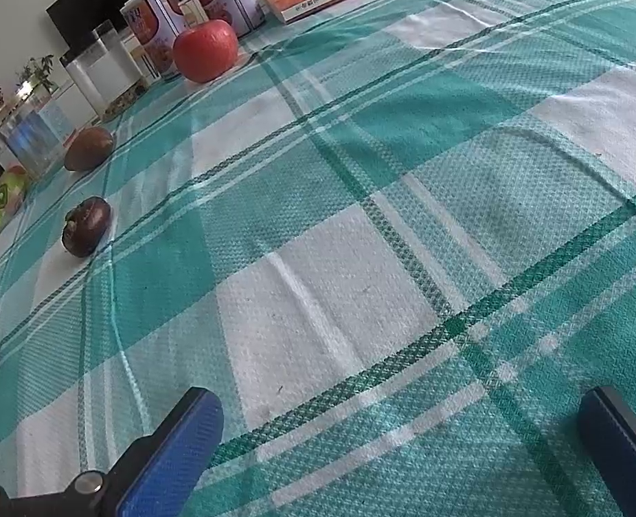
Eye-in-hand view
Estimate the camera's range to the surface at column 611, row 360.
That's 0.098 m.
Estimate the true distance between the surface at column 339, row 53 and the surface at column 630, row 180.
Straight line: 0.238 m.
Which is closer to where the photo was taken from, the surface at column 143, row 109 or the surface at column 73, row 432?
That would be the surface at column 73, row 432.
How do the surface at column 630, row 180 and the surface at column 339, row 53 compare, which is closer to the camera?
The surface at column 630, row 180 is closest.
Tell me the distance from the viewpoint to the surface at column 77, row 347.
I'd estimate 0.214 m.
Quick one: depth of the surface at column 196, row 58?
I'd say 0.367 m.
